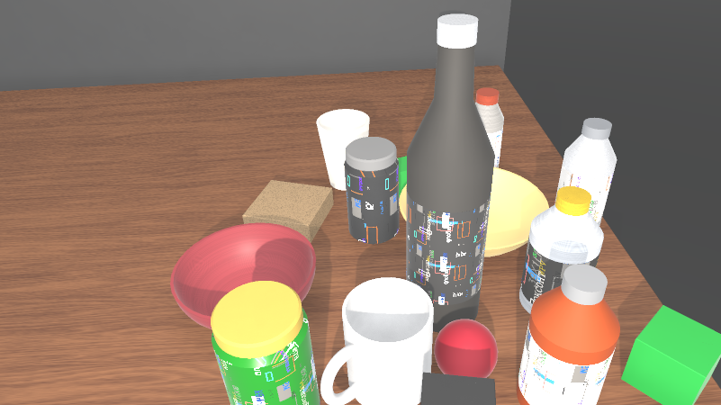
- the depth at the cube at (x=673, y=359)?
- about 42.6 cm
- Can you tell if the bottle at (x=568, y=348) is more than 90 cm away from the camera? Write 1 for yes and 0 for no.
- 0
- Need depth of pixel (x=588, y=148) from the camera.
- about 59.2 cm
- How far back from the lens is pixel (x=31, y=105)?
- about 105.3 cm
- What is the distance between the camera and pixel (x=569, y=130)?
- about 218.5 cm
- From the camera, how far is pixel (x=609, y=387)?
- about 47.1 cm
- camera to pixel (x=20, y=357) distance pls
- about 53.5 cm
